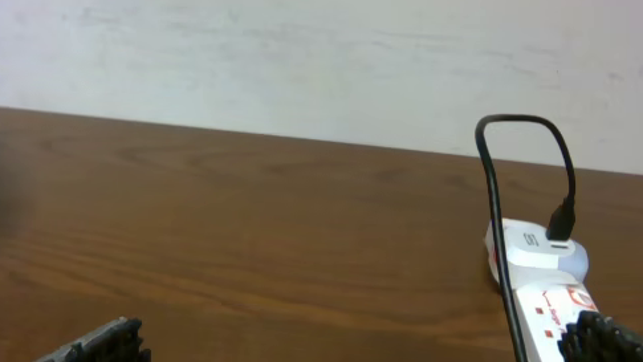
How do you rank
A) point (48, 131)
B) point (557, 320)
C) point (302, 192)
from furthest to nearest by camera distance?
point (48, 131)
point (302, 192)
point (557, 320)

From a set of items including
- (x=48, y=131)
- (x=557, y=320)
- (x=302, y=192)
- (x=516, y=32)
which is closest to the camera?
(x=557, y=320)

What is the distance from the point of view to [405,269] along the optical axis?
0.37 m

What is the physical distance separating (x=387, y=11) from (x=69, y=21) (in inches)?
16.80

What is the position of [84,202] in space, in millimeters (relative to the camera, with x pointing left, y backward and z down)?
(245, -457, 22)

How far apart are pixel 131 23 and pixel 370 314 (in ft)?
1.65

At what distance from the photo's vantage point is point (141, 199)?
18.19 inches

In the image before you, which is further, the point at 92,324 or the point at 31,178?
the point at 31,178

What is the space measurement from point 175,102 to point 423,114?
353 mm

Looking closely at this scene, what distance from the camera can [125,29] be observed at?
598mm

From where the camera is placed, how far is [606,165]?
0.58m

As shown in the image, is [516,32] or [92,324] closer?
[92,324]

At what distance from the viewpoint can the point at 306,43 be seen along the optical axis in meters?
0.57

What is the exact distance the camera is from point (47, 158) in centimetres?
54.2

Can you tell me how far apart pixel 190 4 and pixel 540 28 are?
439 mm

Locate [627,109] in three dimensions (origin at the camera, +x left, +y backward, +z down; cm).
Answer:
(-39.9, -53.9, -9.3)

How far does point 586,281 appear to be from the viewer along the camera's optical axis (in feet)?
1.19

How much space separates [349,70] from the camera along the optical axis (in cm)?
57.6

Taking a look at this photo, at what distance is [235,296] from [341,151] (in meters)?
0.30

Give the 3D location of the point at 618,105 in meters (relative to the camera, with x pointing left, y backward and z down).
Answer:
(-0.386, -0.539, -0.098)

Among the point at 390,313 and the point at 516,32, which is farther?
the point at 516,32

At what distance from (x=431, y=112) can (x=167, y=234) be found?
37.0 centimetres

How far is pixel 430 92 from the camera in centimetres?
57.1
